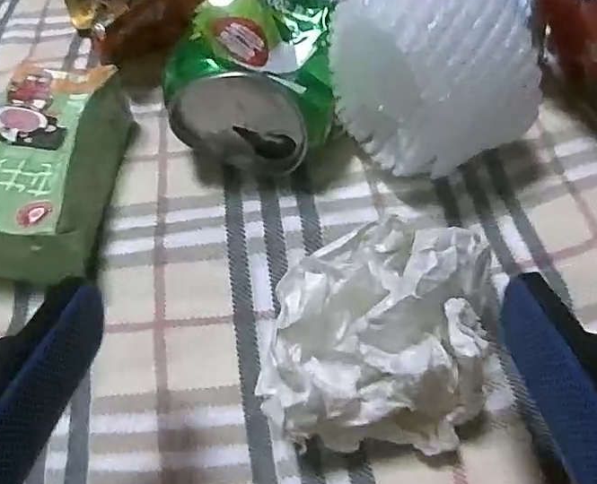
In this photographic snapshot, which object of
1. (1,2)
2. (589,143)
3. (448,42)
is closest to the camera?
(448,42)

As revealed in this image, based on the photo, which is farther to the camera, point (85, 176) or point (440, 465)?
point (85, 176)

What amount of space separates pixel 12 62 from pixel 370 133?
0.20 metres

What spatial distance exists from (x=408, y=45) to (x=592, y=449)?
0.398ft

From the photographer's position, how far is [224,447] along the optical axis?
0.492 feet

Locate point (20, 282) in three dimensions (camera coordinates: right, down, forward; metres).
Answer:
(-0.098, 0.018, 0.181)

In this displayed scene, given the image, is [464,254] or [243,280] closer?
[464,254]

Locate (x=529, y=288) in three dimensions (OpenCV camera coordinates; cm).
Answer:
(4.5, 1.1, 10.3)

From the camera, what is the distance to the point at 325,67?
0.707 ft

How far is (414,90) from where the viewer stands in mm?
162

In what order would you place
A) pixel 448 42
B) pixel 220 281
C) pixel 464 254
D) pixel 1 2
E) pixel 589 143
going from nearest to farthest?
1. pixel 464 254
2. pixel 448 42
3. pixel 220 281
4. pixel 589 143
5. pixel 1 2

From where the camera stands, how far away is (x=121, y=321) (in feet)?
0.57

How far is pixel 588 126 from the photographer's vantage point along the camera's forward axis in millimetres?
218

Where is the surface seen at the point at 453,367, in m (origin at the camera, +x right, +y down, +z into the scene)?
(0.036, 0.030, 0.124)

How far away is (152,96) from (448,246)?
164 millimetres

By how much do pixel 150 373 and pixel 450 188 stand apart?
126 mm

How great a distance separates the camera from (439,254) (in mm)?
128

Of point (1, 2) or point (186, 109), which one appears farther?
point (1, 2)

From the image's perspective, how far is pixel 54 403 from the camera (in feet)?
0.30

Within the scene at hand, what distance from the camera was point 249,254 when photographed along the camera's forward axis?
0.621 ft

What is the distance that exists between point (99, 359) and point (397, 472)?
3.74 inches

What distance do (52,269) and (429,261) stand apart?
12.0cm

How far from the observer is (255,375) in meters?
0.16
